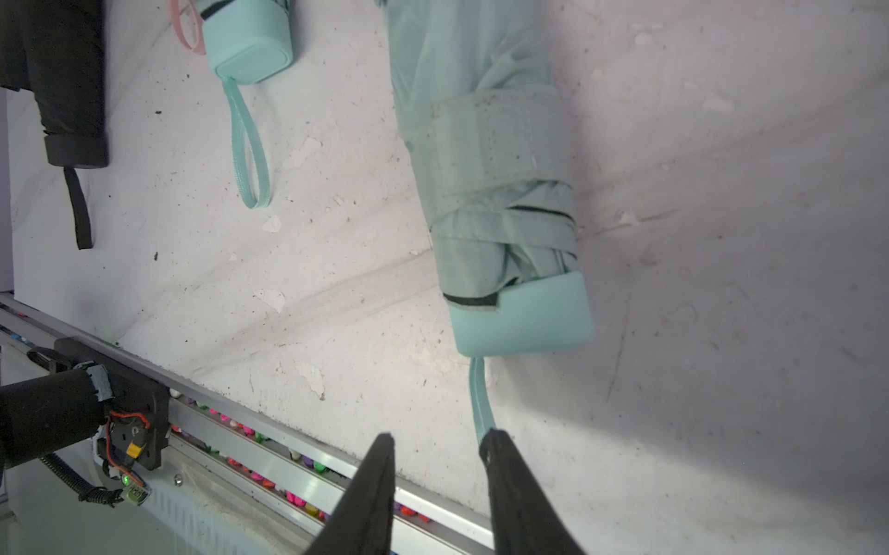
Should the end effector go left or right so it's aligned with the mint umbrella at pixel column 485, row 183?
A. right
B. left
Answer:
A
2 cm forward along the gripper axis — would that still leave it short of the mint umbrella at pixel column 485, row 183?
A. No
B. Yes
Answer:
B
